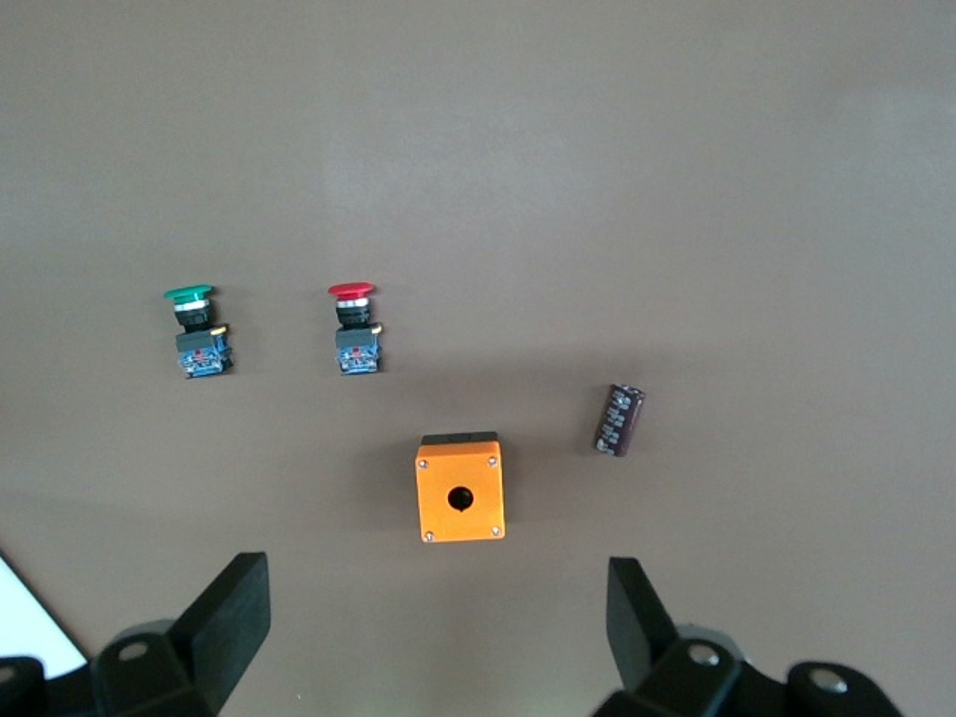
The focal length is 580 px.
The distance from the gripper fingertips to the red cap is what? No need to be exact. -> 36 centimeters
